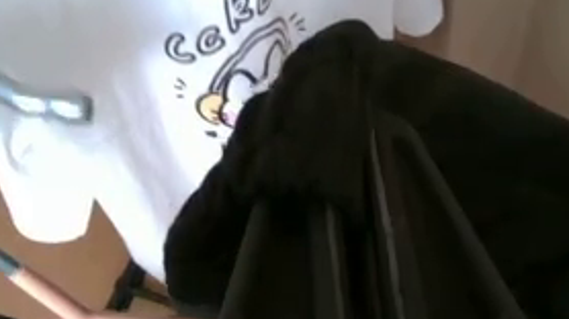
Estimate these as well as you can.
1. Distance of the point at x=23, y=82 from the lens (mm)?
530 mm
2. Ranking the point at x=91, y=101 and the point at x=346, y=131 by distance from the camera, which comes out farther?
The point at x=91, y=101
3. From where this photo was taken, how far away is the point at x=95, y=260 (mm)?
1509 mm
4. Of the point at x=406, y=160 and the point at x=136, y=201, which sits deeper in the scene?
The point at x=136, y=201
5. Say how far the point at x=95, y=260 is from the point at x=406, y=160. (Unit: mm)
1480 mm
